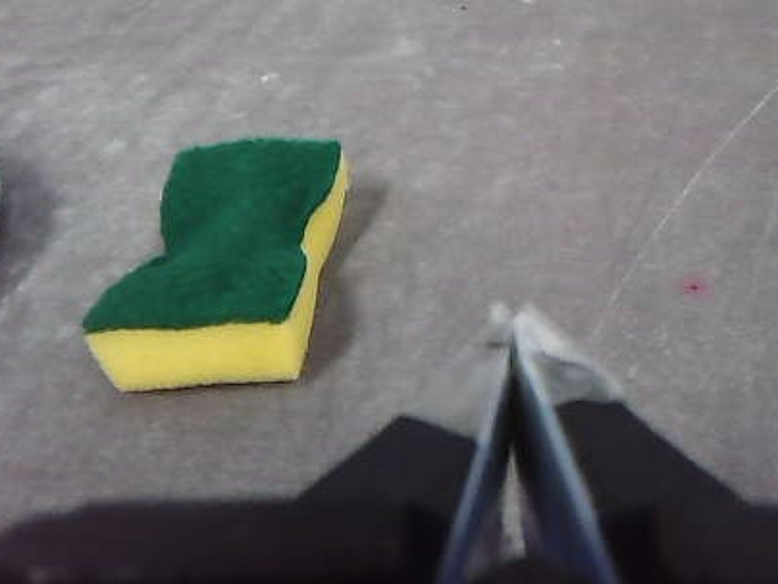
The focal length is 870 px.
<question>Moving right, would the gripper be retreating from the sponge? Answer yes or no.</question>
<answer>yes</answer>
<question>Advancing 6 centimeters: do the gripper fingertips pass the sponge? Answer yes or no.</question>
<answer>no</answer>
